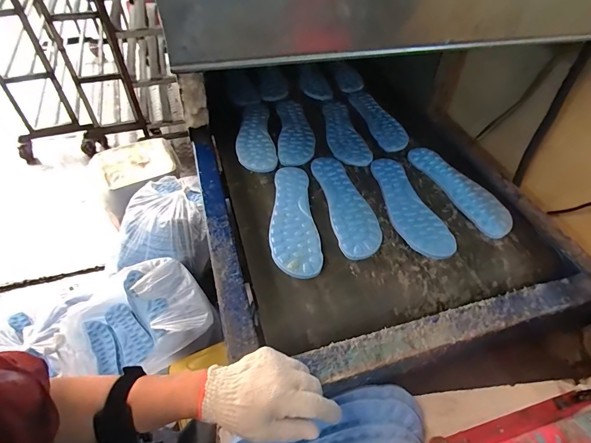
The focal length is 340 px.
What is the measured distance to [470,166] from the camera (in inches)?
30.21

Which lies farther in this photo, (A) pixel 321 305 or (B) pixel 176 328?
(B) pixel 176 328

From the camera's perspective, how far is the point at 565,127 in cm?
57.6

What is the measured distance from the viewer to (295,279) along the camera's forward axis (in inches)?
20.11

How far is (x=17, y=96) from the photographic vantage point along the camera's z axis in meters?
1.501

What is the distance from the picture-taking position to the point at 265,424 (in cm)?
34.3

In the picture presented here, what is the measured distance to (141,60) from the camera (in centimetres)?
230.4

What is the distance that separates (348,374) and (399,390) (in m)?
0.109

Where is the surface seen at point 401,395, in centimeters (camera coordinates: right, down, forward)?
(14.7, 24.0, 46.7)

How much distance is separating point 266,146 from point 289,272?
0.317 m

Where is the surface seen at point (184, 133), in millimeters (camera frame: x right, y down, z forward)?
(-576, -454, 1754)

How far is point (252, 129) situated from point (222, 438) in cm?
58.9

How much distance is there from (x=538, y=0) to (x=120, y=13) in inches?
82.87

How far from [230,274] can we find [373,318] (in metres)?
0.218

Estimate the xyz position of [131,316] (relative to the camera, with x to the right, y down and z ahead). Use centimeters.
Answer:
(-43.1, 25.0, 88.5)

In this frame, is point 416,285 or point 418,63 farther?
point 418,63

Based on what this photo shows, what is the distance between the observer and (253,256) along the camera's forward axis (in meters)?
0.550

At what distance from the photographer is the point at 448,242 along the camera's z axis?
557 millimetres

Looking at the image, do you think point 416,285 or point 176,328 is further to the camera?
point 176,328

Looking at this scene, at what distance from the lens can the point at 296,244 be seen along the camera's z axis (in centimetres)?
54.5

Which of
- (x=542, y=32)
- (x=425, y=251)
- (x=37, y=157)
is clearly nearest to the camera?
(x=542, y=32)

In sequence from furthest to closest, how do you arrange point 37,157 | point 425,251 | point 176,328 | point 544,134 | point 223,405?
point 37,157 > point 176,328 > point 544,134 > point 425,251 > point 223,405

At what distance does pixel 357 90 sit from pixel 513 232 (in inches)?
21.04
